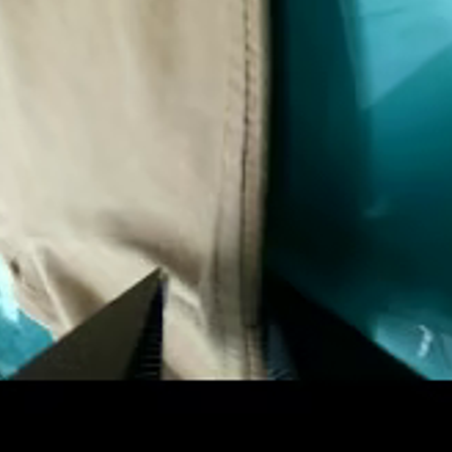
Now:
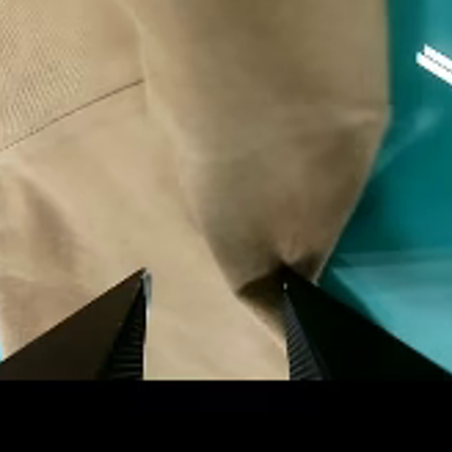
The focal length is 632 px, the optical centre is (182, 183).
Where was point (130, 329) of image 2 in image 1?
on the gripper
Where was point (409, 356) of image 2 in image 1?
on the gripper
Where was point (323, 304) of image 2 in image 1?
on the gripper
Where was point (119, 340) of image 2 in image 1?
on the gripper
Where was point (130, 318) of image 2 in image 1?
on the gripper
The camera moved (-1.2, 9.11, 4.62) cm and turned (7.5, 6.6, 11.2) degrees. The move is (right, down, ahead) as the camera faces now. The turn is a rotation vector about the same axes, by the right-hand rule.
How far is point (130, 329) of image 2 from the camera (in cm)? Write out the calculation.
Match in image 1: it moves with the camera, so can't triangulate
Estimated depth: about 14.4 cm
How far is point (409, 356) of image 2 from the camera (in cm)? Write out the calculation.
Match in image 1: it moves with the camera, so can't triangulate
Estimated depth: about 11.3 cm
